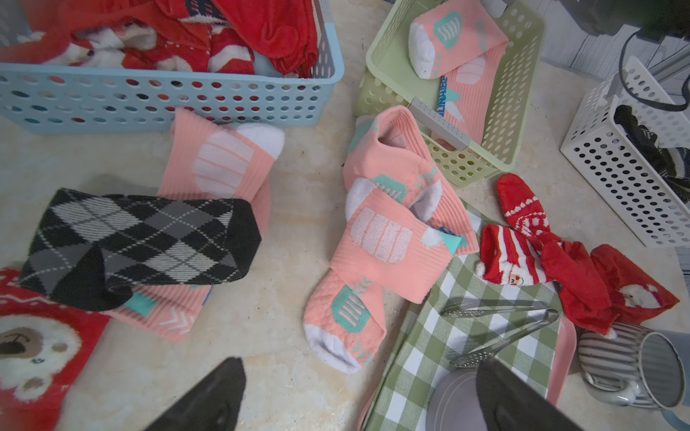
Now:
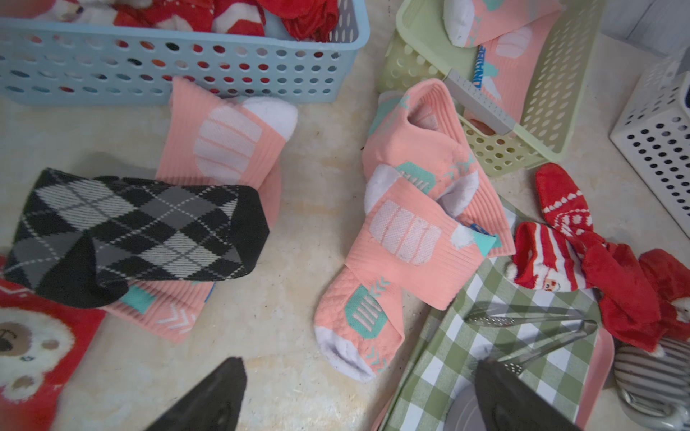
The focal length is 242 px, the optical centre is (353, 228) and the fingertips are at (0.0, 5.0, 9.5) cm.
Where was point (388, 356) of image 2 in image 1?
[372, 349]
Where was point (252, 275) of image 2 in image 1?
[245, 279]
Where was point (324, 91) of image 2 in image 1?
[307, 116]
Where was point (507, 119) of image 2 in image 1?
[464, 137]
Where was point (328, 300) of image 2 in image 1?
[315, 300]
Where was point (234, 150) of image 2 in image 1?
[229, 169]
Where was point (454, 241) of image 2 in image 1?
[425, 241]
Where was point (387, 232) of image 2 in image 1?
[365, 235]
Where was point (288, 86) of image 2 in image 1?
[276, 113]
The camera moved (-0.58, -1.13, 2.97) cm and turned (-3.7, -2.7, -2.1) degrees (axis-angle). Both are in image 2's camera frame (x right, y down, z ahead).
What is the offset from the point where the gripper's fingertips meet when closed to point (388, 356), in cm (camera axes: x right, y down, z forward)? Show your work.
In image 1: (372, 349)
Lens distortion: small
Without the rotation = (372, 349) rotated by (3.7, 2.7, 2.1) degrees = (379, 331)
Shift in y = 331 - 356 = -25 px
Pixels from centre = 331 - 228 = 103 px
Depth = (focal length * move down - pixels from centre * move ahead) / shift = (242 * (-1.13) - 103 * 2.97) / (-25) = (-273.46 - 305.91) / (-25) = -579.37 / (-25) = 23.2 cm
Right of the camera ≈ 3.3 cm
Down from the camera ≈ 11.5 cm
Offset = (right, down, depth) - fingertips = (3.3, 11.5, 23.2) - (0.0, 5.0, 9.5) = (3.3, 6.5, 13.7) cm
If I closed now, would that point be between the fingertips? no
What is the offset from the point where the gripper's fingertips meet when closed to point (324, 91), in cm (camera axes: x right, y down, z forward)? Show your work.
In image 1: (307, 116)
Lens distortion: small
Without the rotation = (307, 116) rotated by (3.7, 2.7, 2.1) degrees = (322, 96)
Shift in y = 96 - 91 = 5 px, too small to triangulate
Depth ≈ 24.9 cm
Right of the camera ≈ -2.9 cm
Down from the camera ≈ -13.2 cm
Offset = (right, down, depth) - fingertips = (-2.9, -13.2, 24.9) - (0.0, 5.0, 9.5) = (-2.9, -18.2, 15.4) cm
If I closed now, would that point be between the fingertips? no
